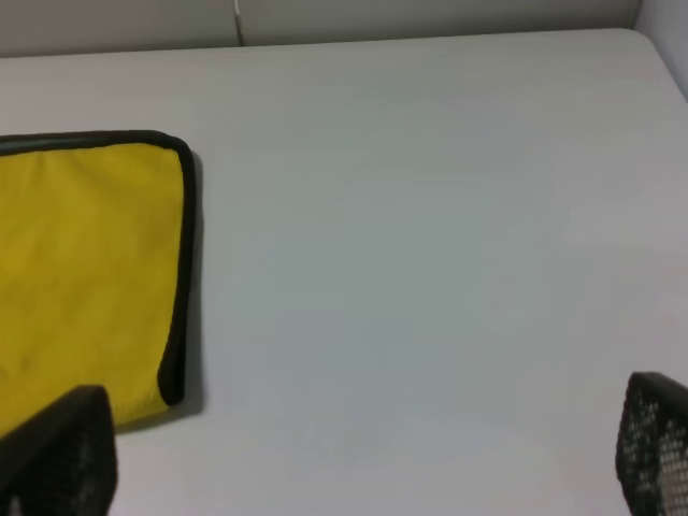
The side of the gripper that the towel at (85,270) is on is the left.
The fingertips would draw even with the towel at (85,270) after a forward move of 33 centimetres.
